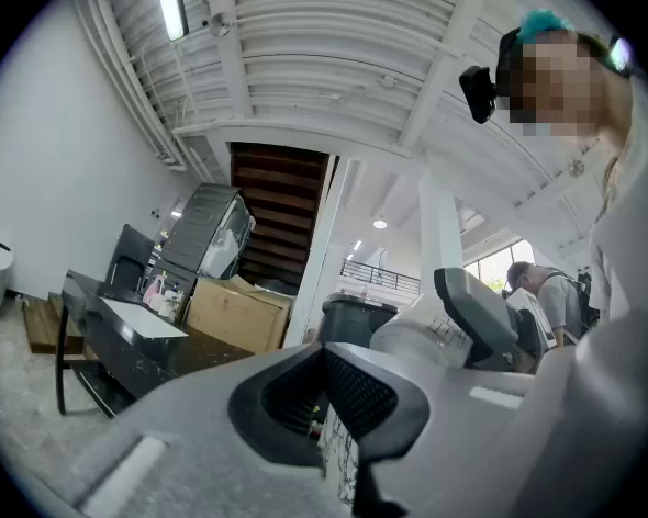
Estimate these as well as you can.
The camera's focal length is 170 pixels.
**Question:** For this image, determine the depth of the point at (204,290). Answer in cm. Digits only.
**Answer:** 79

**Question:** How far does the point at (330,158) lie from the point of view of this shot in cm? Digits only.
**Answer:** 170

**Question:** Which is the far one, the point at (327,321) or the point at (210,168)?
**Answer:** point at (210,168)

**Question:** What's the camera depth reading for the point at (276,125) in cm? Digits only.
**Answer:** 137

